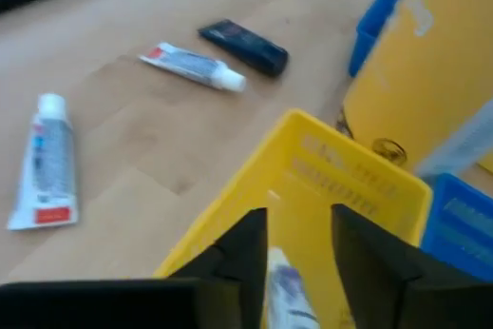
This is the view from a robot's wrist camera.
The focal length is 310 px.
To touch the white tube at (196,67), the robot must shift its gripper 3.1 in left, 1.6 in up and 7.9 in forward.
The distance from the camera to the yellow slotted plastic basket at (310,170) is 9.7 in.
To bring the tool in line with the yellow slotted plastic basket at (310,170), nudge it right.
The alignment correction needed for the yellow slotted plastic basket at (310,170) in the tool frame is 0.9 in right and 1.4 in down.
